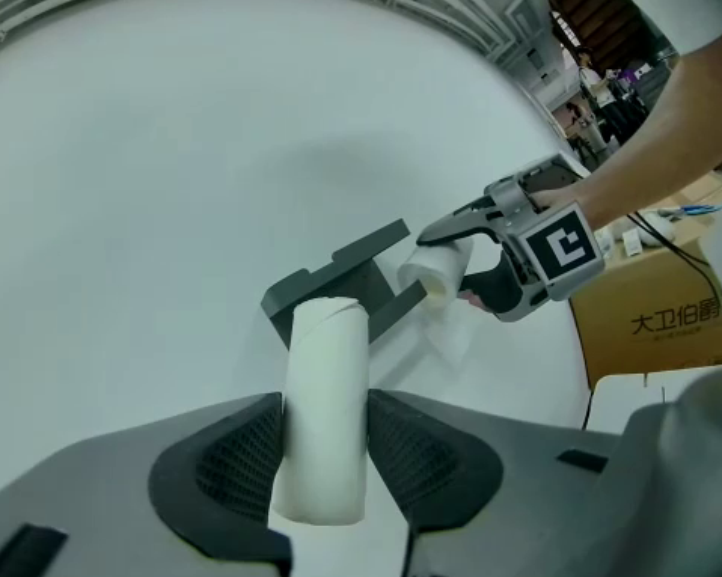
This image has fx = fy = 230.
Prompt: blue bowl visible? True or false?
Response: false

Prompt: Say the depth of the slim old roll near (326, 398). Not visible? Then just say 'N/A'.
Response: about 9.1 centimeters

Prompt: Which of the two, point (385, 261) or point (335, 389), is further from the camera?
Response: point (385, 261)

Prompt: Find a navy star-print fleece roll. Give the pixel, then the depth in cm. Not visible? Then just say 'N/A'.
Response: N/A

